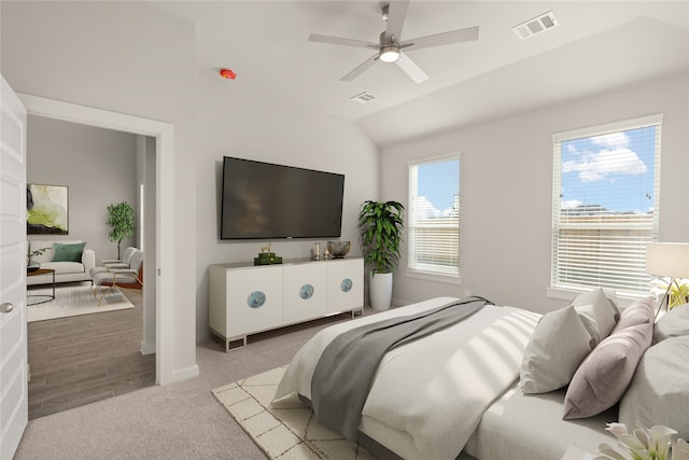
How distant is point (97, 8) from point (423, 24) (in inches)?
93.4

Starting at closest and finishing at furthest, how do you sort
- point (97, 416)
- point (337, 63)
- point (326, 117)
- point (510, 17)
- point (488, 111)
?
point (97, 416) → point (510, 17) → point (337, 63) → point (488, 111) → point (326, 117)

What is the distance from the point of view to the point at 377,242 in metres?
4.98

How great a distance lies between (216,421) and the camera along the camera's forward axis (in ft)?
7.02

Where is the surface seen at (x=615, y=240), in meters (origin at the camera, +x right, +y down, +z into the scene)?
(2.67, 0.11, 3.35)

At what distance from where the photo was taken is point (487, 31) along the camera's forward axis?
9.21ft

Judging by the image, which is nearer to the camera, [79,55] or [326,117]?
[79,55]

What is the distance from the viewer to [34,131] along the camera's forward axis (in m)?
6.90

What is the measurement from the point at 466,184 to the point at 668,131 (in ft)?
6.42

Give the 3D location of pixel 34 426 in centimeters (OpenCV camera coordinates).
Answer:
(-189, 120, 208)

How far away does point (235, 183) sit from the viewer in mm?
3754

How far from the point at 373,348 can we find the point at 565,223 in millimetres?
2957

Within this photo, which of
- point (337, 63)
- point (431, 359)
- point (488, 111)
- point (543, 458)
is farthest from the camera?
point (488, 111)

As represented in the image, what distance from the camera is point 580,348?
1.50m

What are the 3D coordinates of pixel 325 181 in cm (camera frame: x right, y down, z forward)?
(-26, -66, 465)

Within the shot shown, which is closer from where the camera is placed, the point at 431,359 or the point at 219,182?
the point at 431,359

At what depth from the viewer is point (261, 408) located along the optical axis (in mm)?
2268

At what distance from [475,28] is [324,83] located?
2.00 meters

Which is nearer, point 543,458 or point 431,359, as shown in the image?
point 543,458

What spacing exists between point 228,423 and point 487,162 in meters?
3.90

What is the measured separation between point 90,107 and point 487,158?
4029 millimetres

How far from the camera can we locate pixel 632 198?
10.6ft

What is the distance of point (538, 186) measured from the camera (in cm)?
382
